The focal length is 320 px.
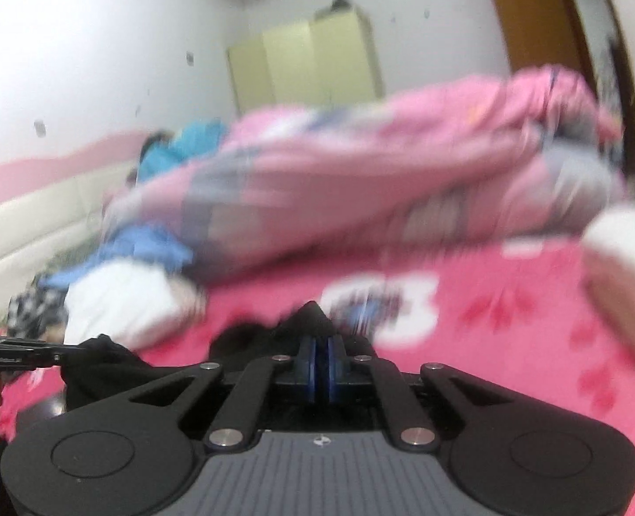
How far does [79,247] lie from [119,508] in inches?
53.69

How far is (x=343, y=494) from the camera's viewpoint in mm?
42

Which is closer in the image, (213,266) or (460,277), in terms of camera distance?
(460,277)

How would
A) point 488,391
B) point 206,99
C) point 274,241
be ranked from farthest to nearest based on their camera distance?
1. point 206,99
2. point 274,241
3. point 488,391

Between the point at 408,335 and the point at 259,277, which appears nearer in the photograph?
the point at 408,335

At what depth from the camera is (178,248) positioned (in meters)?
0.643

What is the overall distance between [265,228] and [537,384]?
1.671 feet

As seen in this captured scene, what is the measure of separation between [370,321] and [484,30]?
249.5cm

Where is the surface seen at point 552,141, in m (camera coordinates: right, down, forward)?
(0.561, -0.283, 0.599)

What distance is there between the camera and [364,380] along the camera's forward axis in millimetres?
88

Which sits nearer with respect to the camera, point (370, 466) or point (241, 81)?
point (370, 466)

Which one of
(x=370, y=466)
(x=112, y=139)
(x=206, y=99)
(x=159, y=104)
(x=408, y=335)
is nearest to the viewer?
(x=370, y=466)

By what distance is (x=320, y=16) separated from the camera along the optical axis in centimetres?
180.6

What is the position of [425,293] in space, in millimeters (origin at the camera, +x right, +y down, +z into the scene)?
(173, 56, 505)

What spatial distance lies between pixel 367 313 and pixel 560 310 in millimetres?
298

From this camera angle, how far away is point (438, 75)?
6.735 ft

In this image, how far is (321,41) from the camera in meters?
1.891

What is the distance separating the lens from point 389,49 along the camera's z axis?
2098 mm

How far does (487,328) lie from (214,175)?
1.771 ft

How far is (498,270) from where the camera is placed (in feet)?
1.688

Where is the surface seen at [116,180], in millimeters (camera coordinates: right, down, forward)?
(-940, -363, 1297)

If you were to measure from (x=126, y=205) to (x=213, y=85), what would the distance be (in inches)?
70.03

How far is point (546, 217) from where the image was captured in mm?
555
